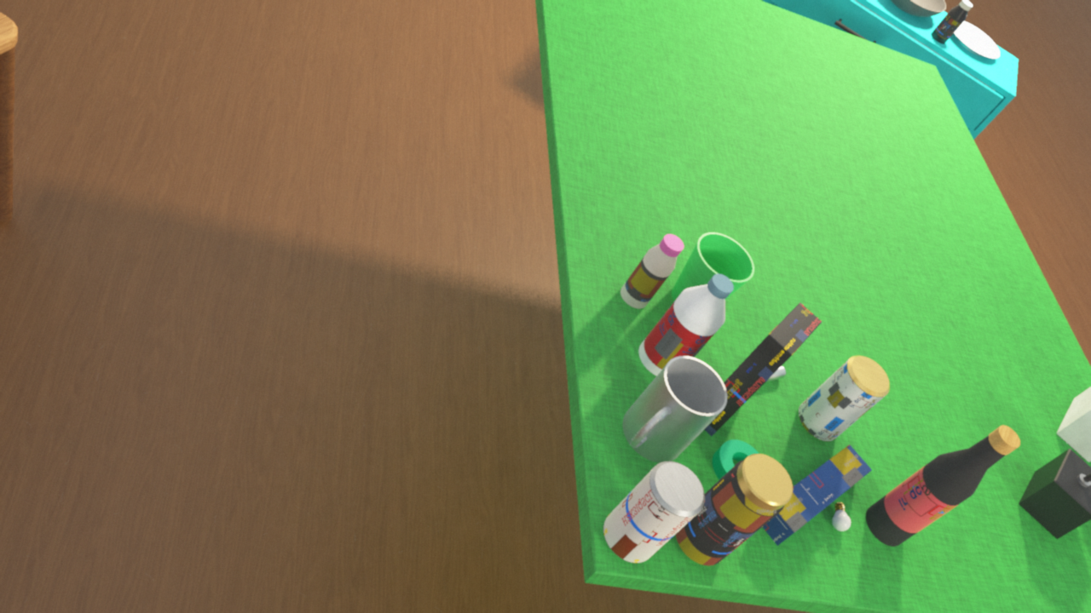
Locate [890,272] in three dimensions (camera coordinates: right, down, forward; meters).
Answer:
(0.599, -0.060, 1.686)

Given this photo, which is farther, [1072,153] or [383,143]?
[1072,153]

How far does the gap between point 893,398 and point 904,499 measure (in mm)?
273

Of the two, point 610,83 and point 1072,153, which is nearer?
point 610,83

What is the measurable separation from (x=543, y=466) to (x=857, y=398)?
2.996 feet

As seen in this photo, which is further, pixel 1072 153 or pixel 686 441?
pixel 1072 153

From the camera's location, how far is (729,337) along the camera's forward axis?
1406mm

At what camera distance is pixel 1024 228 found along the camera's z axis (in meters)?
3.620

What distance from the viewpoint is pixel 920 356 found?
156.6 centimetres

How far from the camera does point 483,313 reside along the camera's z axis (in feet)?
7.418

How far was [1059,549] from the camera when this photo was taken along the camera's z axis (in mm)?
1406

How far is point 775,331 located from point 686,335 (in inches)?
4.91

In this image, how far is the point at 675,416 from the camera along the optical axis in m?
1.138

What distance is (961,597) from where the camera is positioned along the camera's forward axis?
4.159 feet

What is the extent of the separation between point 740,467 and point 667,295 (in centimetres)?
40.9

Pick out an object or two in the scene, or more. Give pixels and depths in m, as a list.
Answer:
- cup (719, 260): 1.407 m
- bulb (840, 518): 1.241 m

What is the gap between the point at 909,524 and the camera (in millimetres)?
1235

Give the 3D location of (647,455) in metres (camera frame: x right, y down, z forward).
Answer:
(0.125, 0.183, 1.195)
